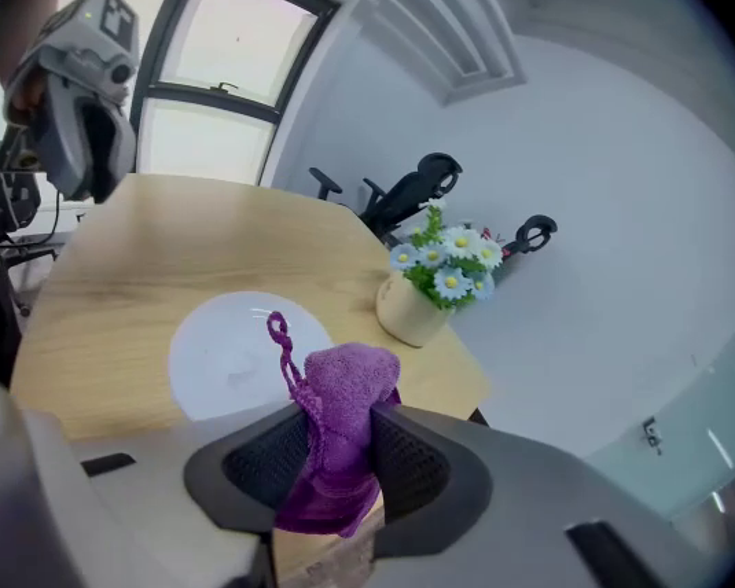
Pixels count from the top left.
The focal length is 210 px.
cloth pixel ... column 344, row 386
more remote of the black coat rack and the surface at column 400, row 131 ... No black coat rack in view
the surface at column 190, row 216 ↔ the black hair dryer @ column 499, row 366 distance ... Not found
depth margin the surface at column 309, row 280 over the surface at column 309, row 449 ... 20.1 cm
